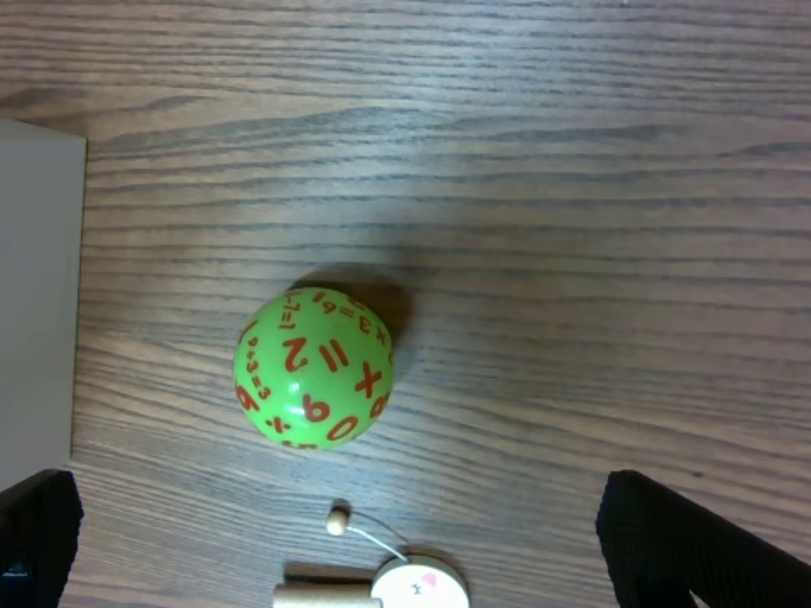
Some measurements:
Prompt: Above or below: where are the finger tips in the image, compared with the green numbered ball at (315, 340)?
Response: below

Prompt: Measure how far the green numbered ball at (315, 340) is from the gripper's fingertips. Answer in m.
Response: 0.11

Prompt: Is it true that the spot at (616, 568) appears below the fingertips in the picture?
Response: yes

